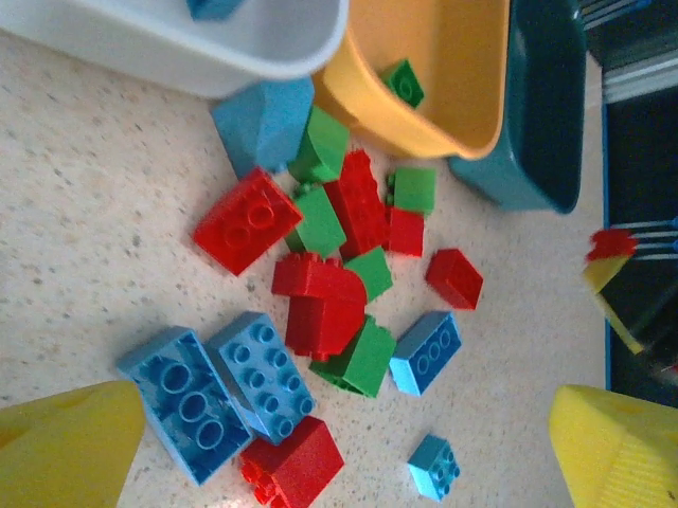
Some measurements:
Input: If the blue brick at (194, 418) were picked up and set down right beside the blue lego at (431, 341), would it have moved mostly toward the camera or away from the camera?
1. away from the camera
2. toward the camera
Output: 1
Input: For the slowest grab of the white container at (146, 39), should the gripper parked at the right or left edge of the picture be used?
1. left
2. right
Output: 2
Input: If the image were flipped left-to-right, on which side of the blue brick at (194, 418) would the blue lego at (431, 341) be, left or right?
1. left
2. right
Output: 1
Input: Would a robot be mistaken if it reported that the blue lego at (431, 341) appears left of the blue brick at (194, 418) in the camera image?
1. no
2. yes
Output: 2
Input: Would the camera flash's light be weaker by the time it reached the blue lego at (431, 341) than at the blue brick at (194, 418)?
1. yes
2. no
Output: 1
